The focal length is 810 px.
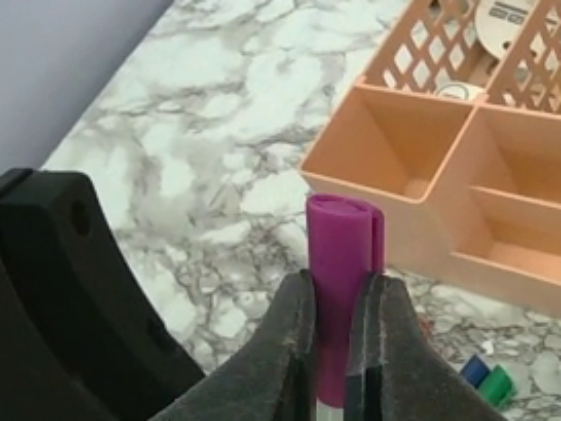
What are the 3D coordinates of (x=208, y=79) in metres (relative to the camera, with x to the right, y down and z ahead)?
(-0.058, -0.110, 0.685)

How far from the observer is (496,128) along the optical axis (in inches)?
15.72

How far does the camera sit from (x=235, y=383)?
95 millimetres

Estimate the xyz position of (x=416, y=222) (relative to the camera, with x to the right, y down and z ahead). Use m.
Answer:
(0.068, 0.006, 0.402)

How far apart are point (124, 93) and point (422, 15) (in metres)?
0.341

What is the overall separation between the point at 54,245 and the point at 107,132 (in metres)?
0.557

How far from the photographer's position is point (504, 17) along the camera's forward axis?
50.7 centimetres

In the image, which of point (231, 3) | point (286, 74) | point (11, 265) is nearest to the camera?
point (11, 265)

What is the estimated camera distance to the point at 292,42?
2.159ft

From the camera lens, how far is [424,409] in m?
0.084

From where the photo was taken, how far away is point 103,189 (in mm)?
666

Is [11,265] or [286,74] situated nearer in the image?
[11,265]

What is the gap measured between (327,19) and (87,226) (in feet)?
1.661

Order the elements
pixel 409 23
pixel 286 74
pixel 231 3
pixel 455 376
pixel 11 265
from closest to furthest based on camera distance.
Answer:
1. pixel 455 376
2. pixel 11 265
3. pixel 409 23
4. pixel 286 74
5. pixel 231 3

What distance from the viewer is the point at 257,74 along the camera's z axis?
655mm

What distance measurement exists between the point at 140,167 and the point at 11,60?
0.553 feet

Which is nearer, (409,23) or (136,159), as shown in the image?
(409,23)

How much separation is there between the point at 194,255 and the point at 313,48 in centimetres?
19.4

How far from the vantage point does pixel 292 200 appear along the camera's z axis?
55.2 centimetres

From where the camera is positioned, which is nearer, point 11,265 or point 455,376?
point 455,376

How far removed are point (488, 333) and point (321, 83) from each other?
0.855 feet

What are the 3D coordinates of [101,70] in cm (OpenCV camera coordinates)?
(-16.6, -13.2, 78.6)

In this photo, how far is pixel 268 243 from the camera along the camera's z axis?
0.539m
